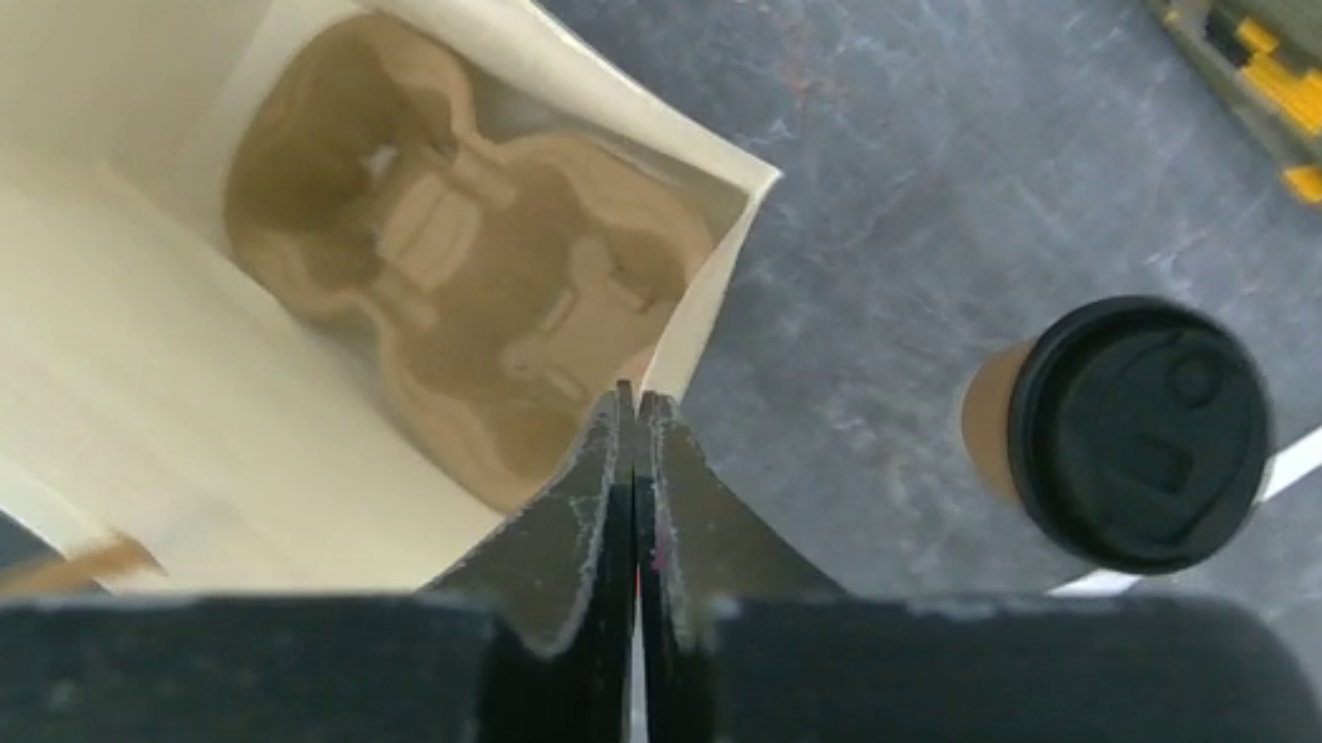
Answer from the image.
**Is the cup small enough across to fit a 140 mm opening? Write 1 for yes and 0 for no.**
1

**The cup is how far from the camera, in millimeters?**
Around 305 mm

